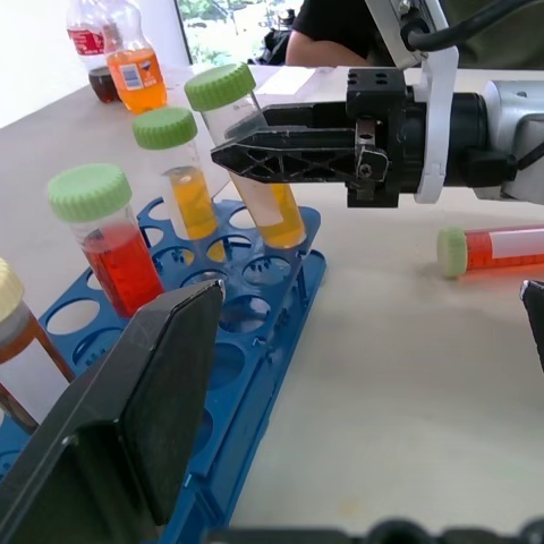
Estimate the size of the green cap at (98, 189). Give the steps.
Actual size: about 3.4 cm
Endpoints: (51, 205), (126, 180)
Size in pixels = sqrt((126 - 51)^2 + (205 - 180)^2) = 79 px
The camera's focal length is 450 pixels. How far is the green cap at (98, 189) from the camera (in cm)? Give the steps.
Depth = focal length * actual size / size in pixels = 450 * 3.4 / 79 = 19.4 cm
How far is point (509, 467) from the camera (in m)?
0.21
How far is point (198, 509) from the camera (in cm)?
17.6
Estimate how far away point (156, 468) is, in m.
0.07
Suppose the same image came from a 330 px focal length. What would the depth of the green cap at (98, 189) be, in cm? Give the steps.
Depth = focal length * actual size / size in pixels = 330 * 3.4 / 79 = 14.2 cm
